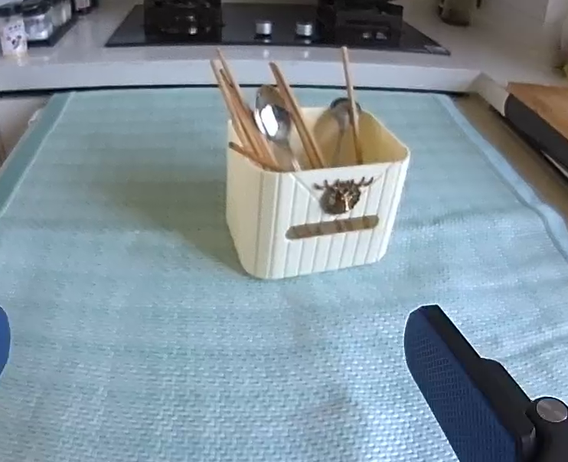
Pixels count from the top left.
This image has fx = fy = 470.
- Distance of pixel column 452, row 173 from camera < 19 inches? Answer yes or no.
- No
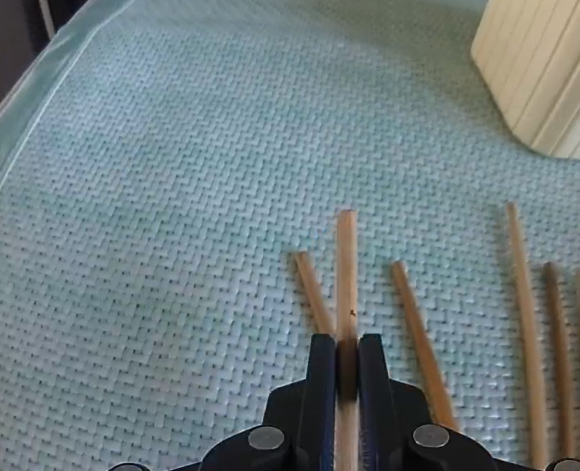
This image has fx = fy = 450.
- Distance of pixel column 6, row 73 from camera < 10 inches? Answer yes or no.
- No
